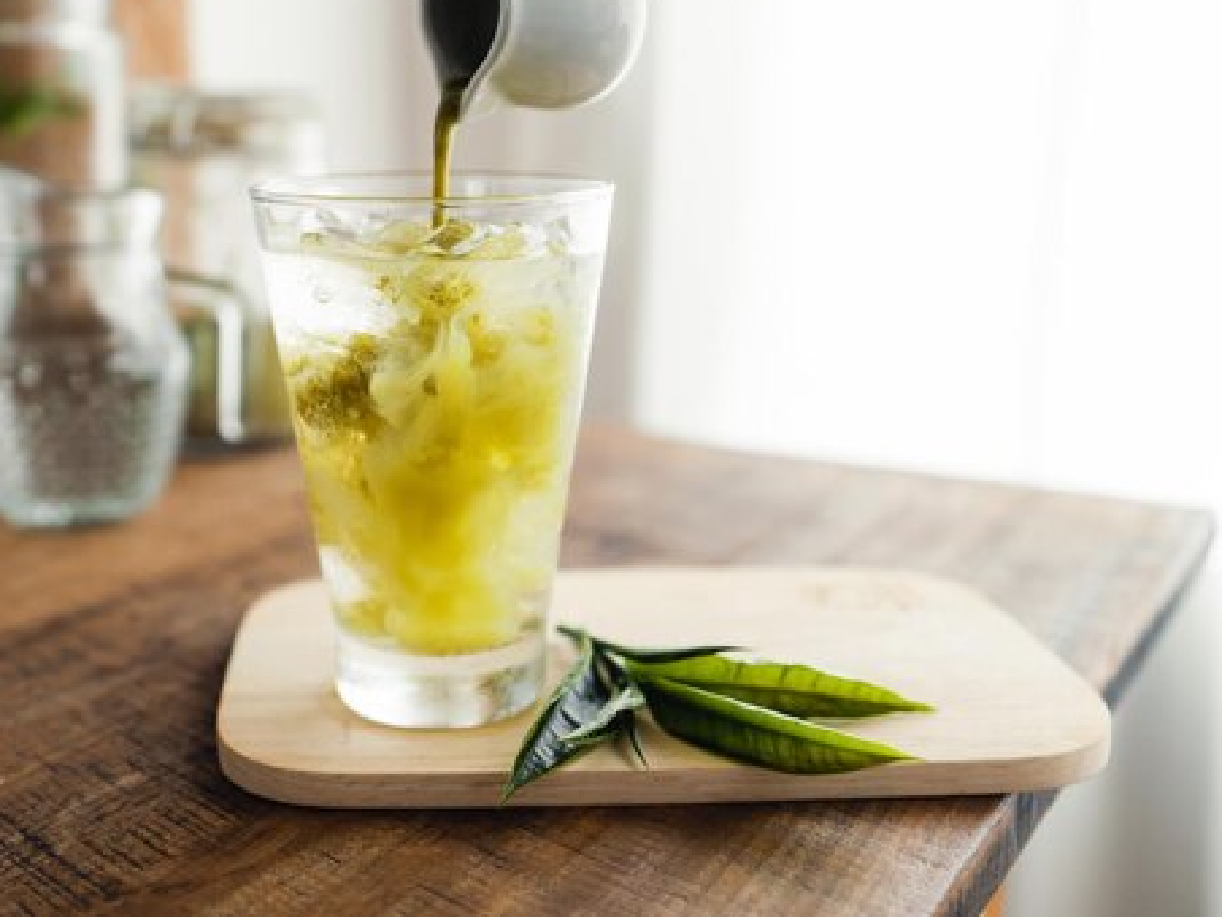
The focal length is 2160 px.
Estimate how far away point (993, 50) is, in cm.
96.6
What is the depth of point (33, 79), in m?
0.88
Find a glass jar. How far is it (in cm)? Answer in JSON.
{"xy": [4, 114], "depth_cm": 87.3}
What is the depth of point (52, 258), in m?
0.76
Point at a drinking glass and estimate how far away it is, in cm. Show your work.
Pixel: (436, 417)
Opposite edges: (425, 179), (442, 726)
Apparent size = sqrt((442 - 425)**2 + (726 - 179)**2) = 547 px
Real size ~ 14.5 cm
Depth = focal length * real size / apparent size = 2160 * 14.5 / 547 = 57.3 cm
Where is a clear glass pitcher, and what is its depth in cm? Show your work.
Pixel: (63, 353)
Opposite edges: (50, 182), (77, 523)
Apparent size = sqrt((77 - 50)**2 + (523 - 182)**2) = 342 px
Real size ~ 12.0 cm
Depth = focal length * real size / apparent size = 2160 * 12.0 / 342 = 75.8 cm
